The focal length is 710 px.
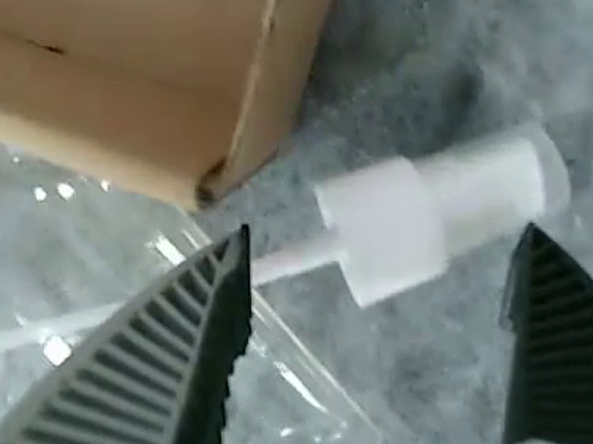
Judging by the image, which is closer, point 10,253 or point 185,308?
point 185,308

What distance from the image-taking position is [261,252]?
158 mm

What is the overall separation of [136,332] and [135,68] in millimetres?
72

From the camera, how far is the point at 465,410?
153 millimetres

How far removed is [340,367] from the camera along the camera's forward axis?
157mm

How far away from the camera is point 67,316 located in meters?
0.17

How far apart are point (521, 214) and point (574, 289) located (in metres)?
0.03

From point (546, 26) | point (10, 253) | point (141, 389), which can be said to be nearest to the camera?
point (141, 389)

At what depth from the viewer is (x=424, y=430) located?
15.8cm

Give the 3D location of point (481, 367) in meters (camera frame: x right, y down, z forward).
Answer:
(0.039, 0.030, 0.150)

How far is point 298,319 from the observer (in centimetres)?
15.6

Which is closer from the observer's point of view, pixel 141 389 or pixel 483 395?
pixel 141 389

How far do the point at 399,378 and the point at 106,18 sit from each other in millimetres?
100

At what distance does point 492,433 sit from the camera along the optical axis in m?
0.15

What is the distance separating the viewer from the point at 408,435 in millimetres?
159

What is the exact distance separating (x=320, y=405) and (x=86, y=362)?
7.5 cm

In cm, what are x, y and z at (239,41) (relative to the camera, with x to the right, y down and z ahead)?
(-1.2, -3.8, 14.9)

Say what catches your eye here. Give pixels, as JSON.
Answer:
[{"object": "clear plastic bag", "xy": [13, 310]}]
